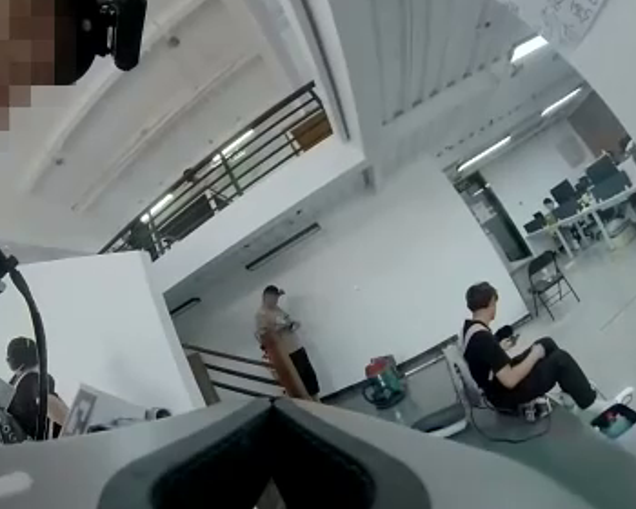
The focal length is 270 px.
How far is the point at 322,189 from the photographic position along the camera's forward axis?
10.274 ft

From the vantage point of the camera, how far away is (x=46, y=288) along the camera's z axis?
1278 mm

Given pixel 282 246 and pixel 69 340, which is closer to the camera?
pixel 69 340

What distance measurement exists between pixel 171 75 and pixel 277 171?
11.320 feet

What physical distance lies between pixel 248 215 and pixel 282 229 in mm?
915

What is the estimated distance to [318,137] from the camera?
3.315m

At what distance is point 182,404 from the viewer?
4.488 feet

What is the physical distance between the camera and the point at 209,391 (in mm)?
1578

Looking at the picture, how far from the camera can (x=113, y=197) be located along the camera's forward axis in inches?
212.51

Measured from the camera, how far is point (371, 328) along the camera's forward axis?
3819 mm

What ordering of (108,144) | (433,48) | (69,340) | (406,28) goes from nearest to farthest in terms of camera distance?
(69,340), (406,28), (433,48), (108,144)

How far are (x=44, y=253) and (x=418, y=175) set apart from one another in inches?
295.00

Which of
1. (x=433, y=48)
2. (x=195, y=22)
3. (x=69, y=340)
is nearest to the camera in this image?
(x=69, y=340)

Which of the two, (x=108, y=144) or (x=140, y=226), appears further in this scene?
(x=108, y=144)

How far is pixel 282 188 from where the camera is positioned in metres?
3.145

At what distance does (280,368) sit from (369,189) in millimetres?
2818

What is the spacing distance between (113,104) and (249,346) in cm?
512.0

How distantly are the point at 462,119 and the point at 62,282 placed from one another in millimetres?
5067

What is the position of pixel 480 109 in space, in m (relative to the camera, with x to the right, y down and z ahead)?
(2.521, -2.194, 3.755)

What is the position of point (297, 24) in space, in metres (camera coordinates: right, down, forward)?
(-0.086, -1.445, 1.458)

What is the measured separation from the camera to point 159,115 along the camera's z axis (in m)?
4.829

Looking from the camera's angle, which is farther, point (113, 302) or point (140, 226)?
point (140, 226)

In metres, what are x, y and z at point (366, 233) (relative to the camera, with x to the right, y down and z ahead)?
(0.706, -0.307, 4.043)
